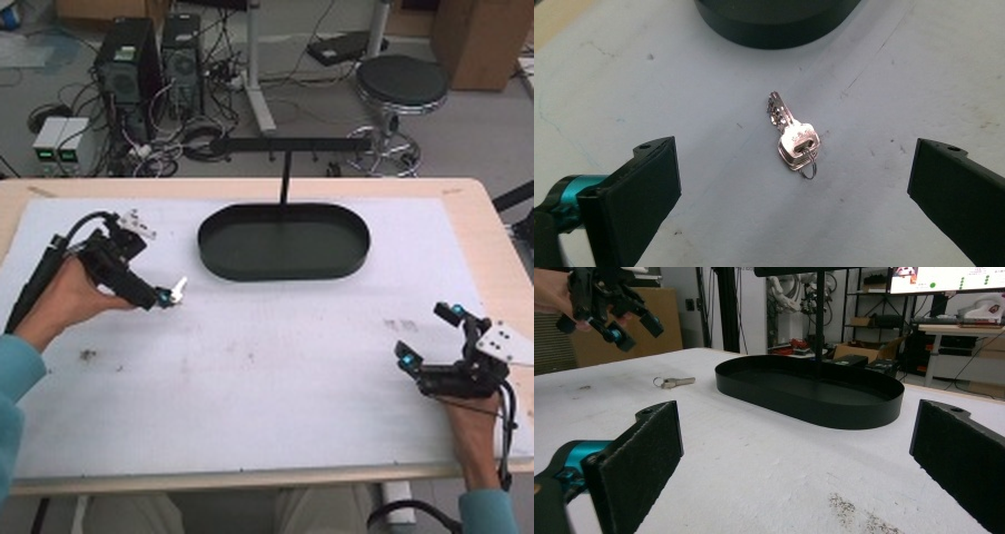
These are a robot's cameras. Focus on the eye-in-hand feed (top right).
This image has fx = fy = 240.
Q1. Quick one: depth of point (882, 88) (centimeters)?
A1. 18.1cm.

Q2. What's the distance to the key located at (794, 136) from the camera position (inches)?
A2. 6.5in.

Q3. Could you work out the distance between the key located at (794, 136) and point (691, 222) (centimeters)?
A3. 9.1cm.

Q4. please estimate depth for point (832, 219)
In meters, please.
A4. 0.157m.

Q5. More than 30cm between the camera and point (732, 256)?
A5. No.

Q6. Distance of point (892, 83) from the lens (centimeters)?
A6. 18.1cm.

